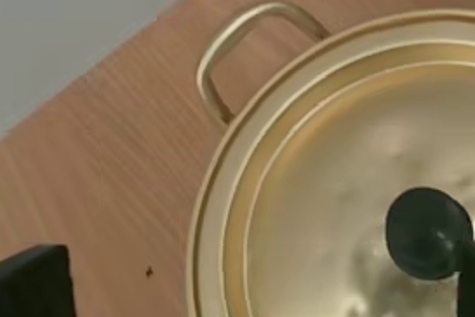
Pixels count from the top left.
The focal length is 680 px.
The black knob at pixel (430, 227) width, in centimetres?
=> approx. 2.6 centimeters
